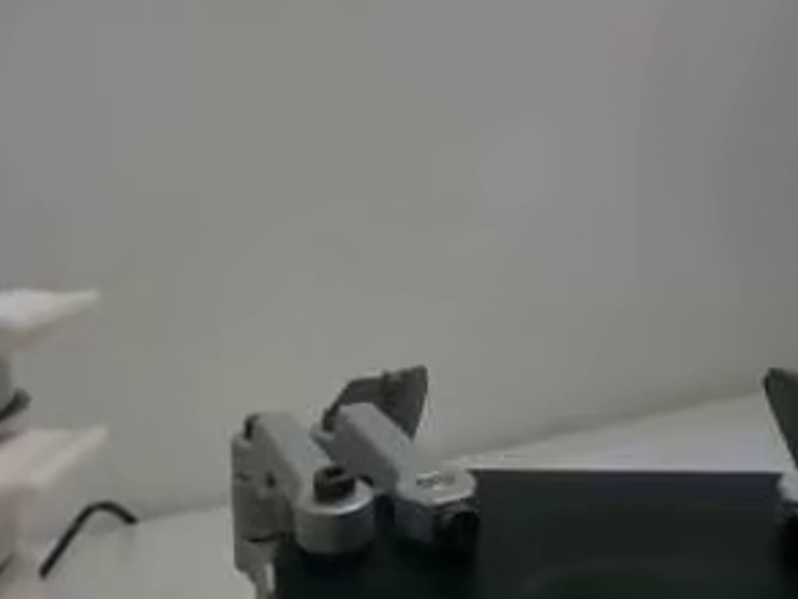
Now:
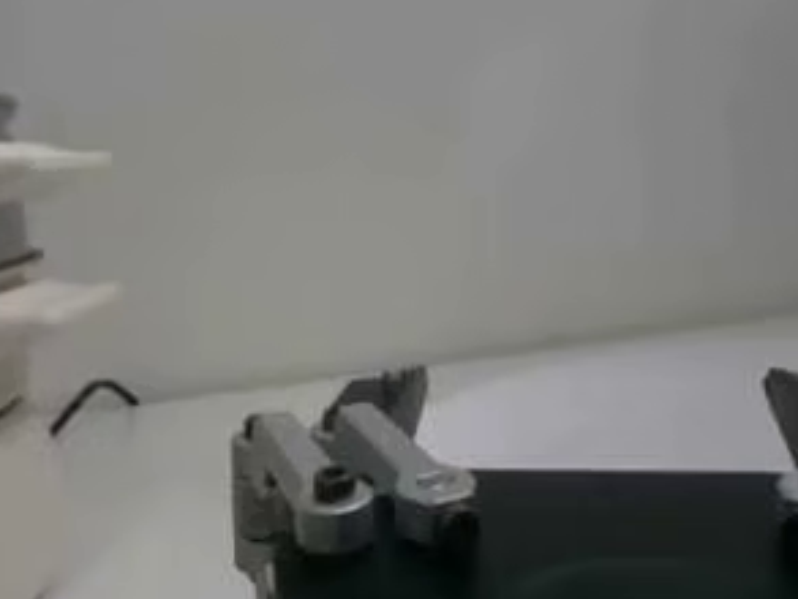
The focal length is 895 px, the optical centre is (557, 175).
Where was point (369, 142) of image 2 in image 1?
[361, 238]
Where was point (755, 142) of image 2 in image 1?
[751, 211]
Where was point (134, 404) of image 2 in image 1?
[132, 522]
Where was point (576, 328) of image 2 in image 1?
[582, 412]
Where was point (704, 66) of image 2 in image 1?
[694, 138]
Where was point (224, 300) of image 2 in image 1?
[222, 408]
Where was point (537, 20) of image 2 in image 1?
[524, 103]
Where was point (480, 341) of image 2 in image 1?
[486, 432]
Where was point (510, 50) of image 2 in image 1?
[498, 135]
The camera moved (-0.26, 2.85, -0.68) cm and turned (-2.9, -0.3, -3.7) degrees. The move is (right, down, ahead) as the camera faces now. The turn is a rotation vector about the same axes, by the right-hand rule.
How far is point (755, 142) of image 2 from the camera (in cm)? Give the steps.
Same point in image 1: (751, 211)
Lens distortion: small
Without the rotation = (751, 211) rotated by (2.9, 0.3, 3.7) degrees = (754, 178)
Disparity in y = 178 - 142 = 36 px
Pixels from centre = 178 - 175 = 3 px
Depth = (focal length × move down - pixels from centre × move ahead) / disparity = (895 × 2.85 - 3 × (-0.68)) / 36 = (2550.75 - (-2.04)) / 36 = 2552.79 / 36 = 70.9 cm
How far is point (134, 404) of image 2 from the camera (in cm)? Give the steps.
Same point in image 1: (132, 522)
Lens distortion: small
Without the rotation = (132, 522) rotated by (2.9, 0.3, 3.7) degrees = (125, 443)
Disparity in y = 443 - 404 = 39 px
Pixels from centre = 443 - 175 = 268 px
Depth = (focal length × move down - pixels from centre × move ahead) / disparity = (895 × 2.85 - 268 × (-0.68)) / 39 = (2550.75 - (-182.24)) / 39 = 2732.99 / 39 = 70.1 cm
